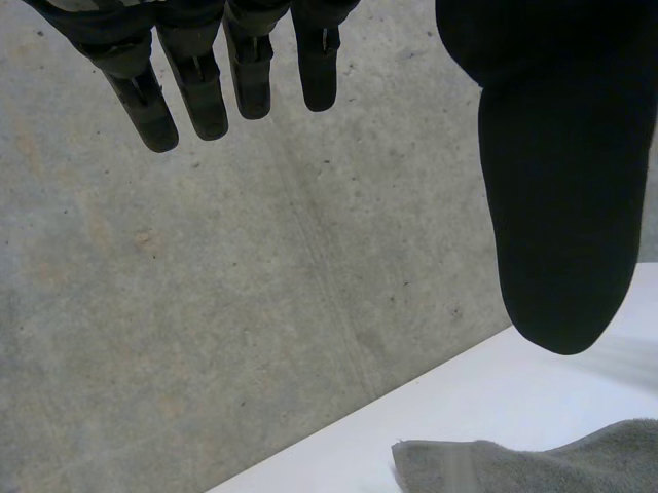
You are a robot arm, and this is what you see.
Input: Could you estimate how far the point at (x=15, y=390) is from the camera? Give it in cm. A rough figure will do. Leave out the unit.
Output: 57
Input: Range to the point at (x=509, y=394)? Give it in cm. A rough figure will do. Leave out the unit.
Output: 58
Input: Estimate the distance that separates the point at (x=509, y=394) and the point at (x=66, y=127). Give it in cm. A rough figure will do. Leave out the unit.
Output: 76
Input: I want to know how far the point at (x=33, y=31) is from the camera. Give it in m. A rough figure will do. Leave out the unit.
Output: 0.58
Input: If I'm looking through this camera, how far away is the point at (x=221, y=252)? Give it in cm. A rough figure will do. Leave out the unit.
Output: 65
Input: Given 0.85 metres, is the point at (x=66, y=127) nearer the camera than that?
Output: Yes.
